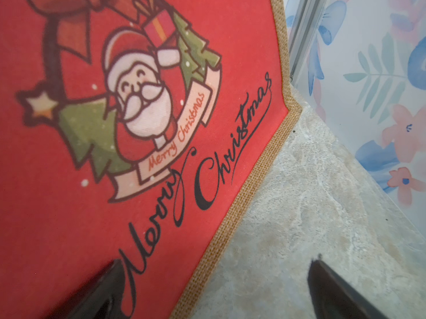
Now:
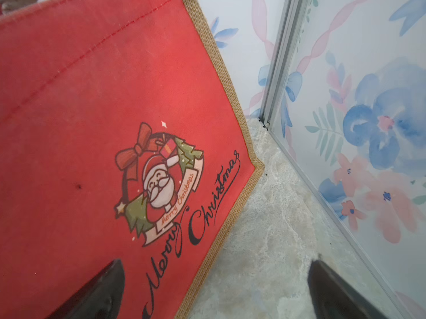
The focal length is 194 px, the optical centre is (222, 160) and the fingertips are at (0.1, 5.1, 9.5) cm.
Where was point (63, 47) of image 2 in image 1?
out of view
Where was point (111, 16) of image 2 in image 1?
out of view
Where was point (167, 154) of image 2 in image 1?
[158, 41]
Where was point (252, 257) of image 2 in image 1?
[281, 233]
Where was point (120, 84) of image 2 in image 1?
out of view
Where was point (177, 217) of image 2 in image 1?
[176, 163]
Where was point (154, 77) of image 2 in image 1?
out of view
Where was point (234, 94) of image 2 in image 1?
out of view
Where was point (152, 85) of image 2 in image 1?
out of view
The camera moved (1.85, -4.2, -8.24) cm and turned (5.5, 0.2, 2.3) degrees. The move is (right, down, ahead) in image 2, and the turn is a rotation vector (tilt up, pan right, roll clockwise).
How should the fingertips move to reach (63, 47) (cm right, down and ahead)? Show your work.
Match in image 1: out of view, so can't triangulate
Depth ≈ 10.7 cm
Right of the camera ≈ -8.8 cm
Down from the camera ≈ -5.8 cm
From the fingertips = (right, down, depth) - fingertips = (-8.8, -5.8, 10.7) - (0.1, 5.1, 9.5) = (-8.9, -10.9, 1.2) cm
Between the fingers? no
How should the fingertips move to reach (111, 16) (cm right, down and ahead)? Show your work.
Match in image 1: out of view, so can't triangulate
Depth ≈ 13.3 cm
Right of the camera ≈ -7.6 cm
Down from the camera ≈ -9.3 cm
From the fingertips = (right, down, depth) - fingertips = (-7.6, -9.3, 13.3) - (0.1, 5.1, 9.5) = (-7.7, -14.4, 3.8) cm
Between the fingers? no
